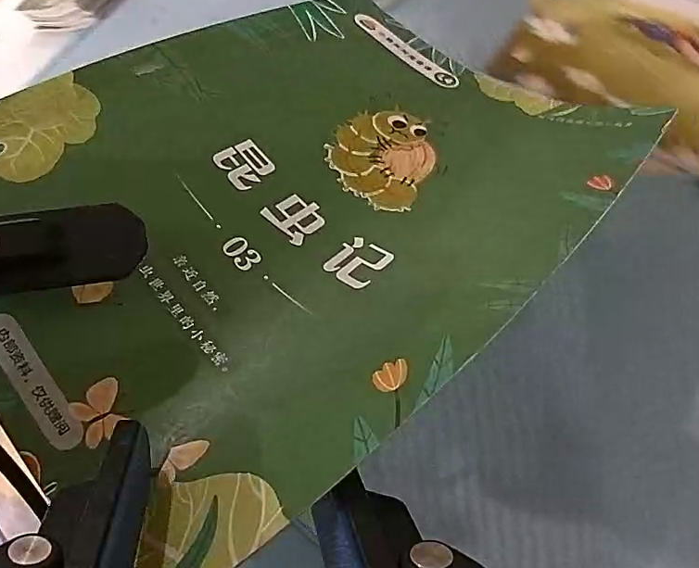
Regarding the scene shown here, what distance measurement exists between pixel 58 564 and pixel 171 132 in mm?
147

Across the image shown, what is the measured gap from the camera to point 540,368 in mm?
213

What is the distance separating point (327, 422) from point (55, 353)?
0.07 meters

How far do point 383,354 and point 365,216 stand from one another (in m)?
0.05

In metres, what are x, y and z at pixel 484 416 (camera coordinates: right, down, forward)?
(0.053, 0.050, 0.211)

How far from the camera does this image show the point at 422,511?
20.0cm

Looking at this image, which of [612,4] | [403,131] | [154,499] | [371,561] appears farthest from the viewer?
[612,4]

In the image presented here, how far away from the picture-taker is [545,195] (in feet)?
0.56

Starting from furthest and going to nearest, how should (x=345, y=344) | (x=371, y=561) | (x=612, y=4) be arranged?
(x=612, y=4) > (x=345, y=344) > (x=371, y=561)

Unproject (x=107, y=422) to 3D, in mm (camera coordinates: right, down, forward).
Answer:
(-55, 32, 121)

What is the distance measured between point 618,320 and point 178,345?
6.65 inches

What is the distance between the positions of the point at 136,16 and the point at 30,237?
0.42 meters

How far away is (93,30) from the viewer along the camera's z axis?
469mm

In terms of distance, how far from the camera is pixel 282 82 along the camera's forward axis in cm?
20.5

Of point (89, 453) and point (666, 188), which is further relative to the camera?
point (666, 188)

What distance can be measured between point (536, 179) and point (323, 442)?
11.2 centimetres

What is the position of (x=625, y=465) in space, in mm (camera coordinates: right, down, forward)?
(104, 64, 185)

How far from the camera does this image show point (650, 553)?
0.546 ft

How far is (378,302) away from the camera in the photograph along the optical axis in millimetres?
149

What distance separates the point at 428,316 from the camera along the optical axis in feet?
0.48

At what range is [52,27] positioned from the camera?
1.720ft

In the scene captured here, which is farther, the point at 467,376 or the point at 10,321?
the point at 467,376
